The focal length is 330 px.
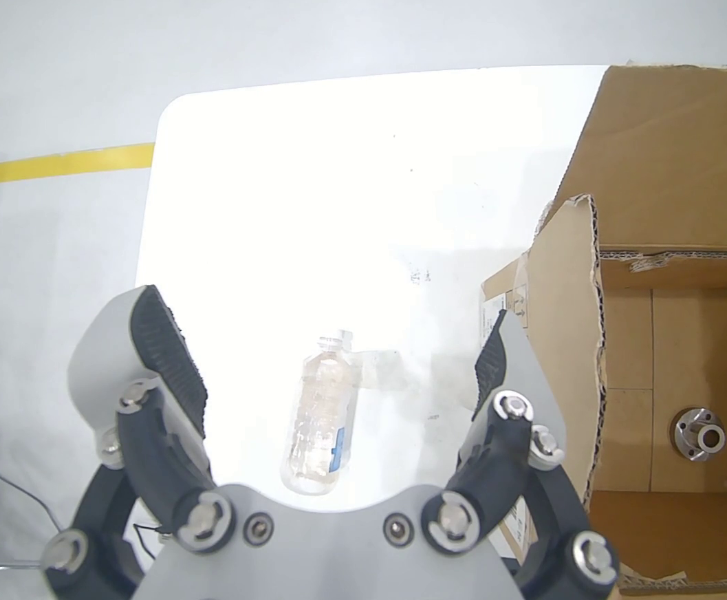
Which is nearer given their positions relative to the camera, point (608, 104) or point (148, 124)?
point (608, 104)

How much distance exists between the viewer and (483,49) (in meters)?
1.07

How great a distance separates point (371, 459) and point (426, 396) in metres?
0.10

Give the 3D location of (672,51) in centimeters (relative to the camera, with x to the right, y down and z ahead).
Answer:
(99.6, -79.2, 100.6)

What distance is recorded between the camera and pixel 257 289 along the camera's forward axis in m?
0.43

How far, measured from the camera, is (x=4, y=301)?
3.789 ft

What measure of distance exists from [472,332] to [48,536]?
5.468ft

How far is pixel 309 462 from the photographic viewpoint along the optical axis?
0.40 metres

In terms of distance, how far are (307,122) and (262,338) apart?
0.31 metres

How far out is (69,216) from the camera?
1170 mm

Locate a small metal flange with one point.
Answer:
(697,436)

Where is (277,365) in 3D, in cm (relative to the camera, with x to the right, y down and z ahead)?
(-11.1, 8.5, 41.8)

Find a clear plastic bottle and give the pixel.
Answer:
[316, 420]

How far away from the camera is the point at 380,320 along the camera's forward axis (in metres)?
0.41

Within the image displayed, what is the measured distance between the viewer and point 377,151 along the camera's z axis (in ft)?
1.42

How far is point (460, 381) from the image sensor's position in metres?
0.40

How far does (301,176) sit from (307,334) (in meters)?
0.21

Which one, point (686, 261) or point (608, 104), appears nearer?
point (608, 104)

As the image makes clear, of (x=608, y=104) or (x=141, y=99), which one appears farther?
(x=141, y=99)
